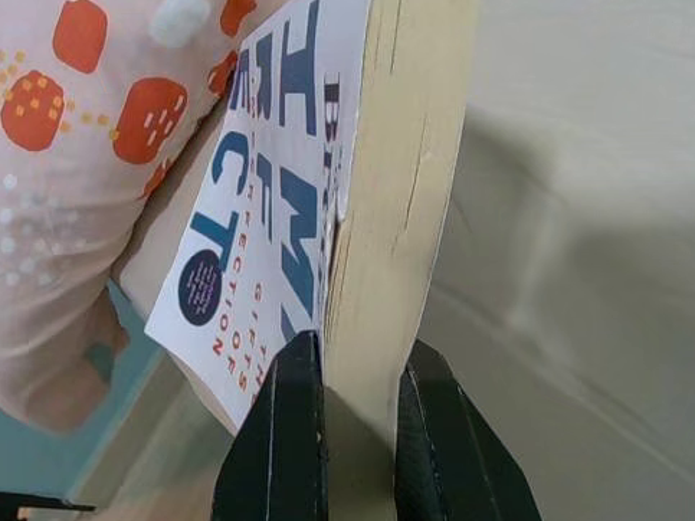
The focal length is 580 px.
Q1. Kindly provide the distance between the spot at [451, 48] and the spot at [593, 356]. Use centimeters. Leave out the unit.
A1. 10.8

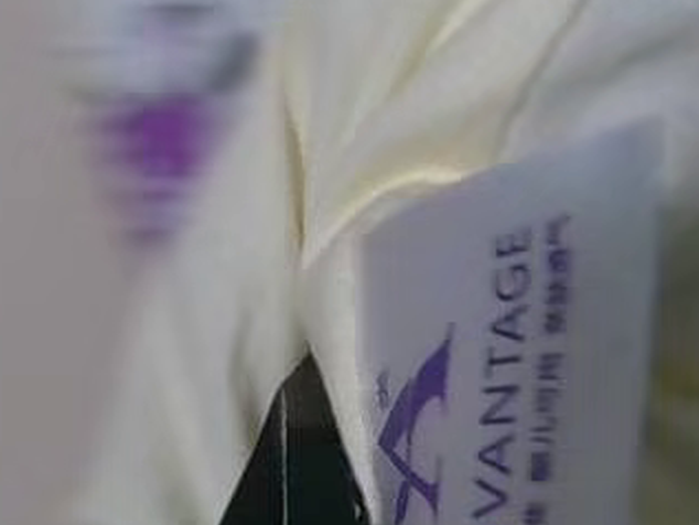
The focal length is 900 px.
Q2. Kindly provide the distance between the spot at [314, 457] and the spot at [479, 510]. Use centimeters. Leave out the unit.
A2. 2.0

